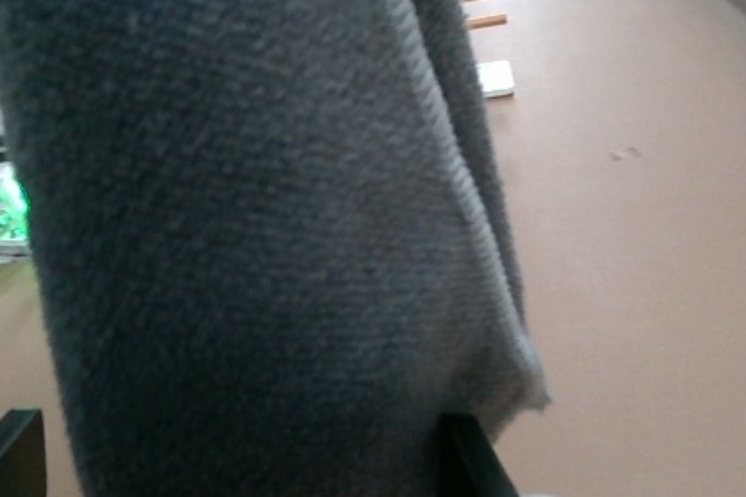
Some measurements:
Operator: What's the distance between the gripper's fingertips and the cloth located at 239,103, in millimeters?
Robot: 92 millimeters
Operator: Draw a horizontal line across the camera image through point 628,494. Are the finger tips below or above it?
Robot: above
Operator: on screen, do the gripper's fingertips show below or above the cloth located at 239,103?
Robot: below
